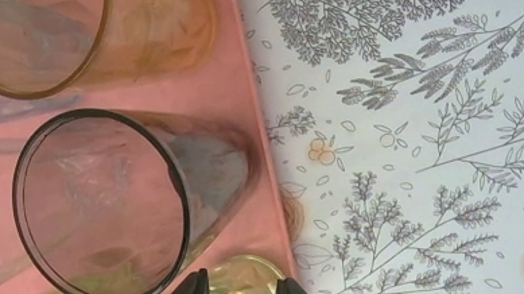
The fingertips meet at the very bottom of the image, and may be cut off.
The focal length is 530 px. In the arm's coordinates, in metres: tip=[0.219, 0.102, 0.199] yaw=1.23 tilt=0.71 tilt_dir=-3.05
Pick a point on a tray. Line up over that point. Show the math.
Tray: pixel (220, 92)
Where the gripper would land: (351, 184)
Error right in the picture ≈ -0.083 m
Error up in the picture ≈ 0.053 m
Picture right, in the arm's axes = (cos(yaw), sin(yaw)) = (cos(1.23), sin(1.23)) = (0.334, 0.942)
Picture up, in the arm's axes = (-sin(yaw), cos(yaw)) = (-0.942, 0.334)
Move = error right × picture right + error up × picture up = -0.083 × (0.334, 0.942) + 0.053 × (-0.942, 0.334) = (-0.078, -0.060) m
Target = tip + move = (0.219, 0.102) + (-0.078, -0.060) = (0.141, 0.042) m
Length of the move = √((-0.078)² + (-0.060)²) = 0.098 m
Lined up before the move (within 0.02 m)? 0.098 ≥ 0.02, so no
